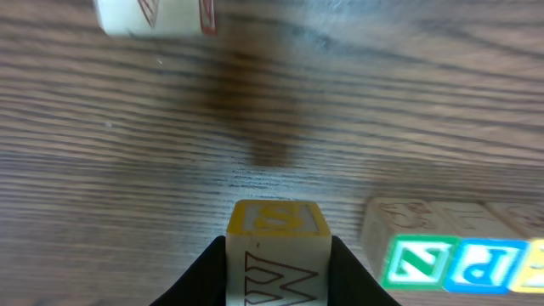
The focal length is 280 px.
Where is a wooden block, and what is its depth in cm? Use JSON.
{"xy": [278, 233], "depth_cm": 8.0}
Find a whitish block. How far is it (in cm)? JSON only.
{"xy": [140, 18], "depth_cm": 8.1}
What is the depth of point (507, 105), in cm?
12.4
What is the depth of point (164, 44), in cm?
11.2
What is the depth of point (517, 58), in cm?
11.6
